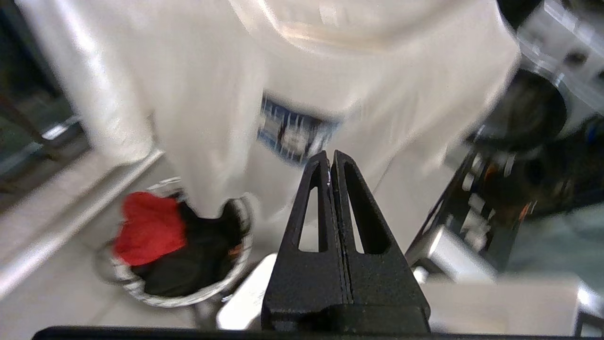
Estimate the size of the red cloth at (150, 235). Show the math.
True span ≈ 18.5 cm
Endpoints: (145, 263), (159, 197)
Span in the image = sqrt((159 - 145)^2 + (263 - 197)^2) = 67 px
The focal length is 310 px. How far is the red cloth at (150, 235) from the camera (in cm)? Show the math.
Depth = focal length * true span / span in the image = 310 * 18.5 / 67 = 85.6 cm
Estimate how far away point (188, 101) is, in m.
0.42
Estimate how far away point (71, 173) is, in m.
0.93
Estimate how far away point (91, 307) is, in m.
0.91
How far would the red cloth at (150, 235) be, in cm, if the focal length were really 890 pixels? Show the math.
Depth = focal length * true span / span in the image = 890 * 18.5 / 67 = 245.7 cm
